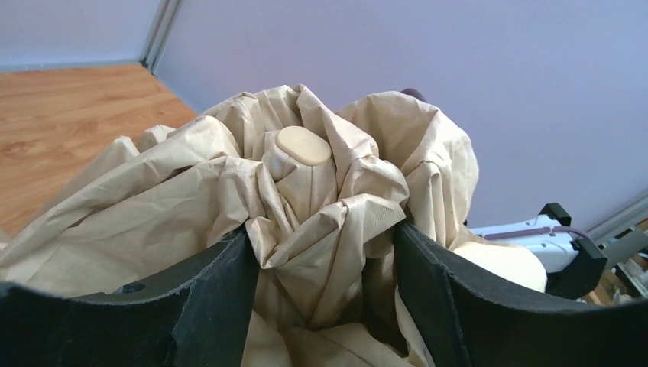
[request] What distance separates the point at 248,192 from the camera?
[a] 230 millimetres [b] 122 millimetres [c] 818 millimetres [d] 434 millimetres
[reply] b
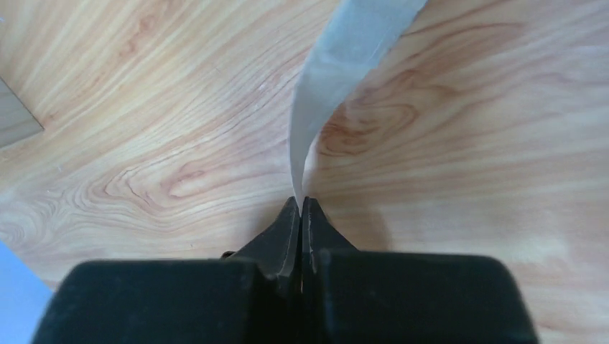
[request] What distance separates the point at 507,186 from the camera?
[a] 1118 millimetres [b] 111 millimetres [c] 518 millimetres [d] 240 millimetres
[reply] b
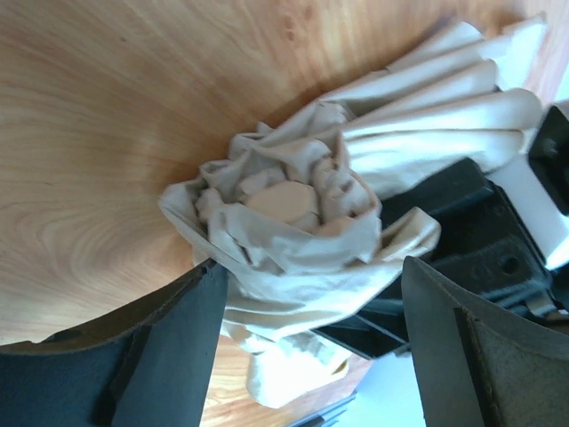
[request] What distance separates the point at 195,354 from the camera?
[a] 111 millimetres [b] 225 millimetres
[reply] a
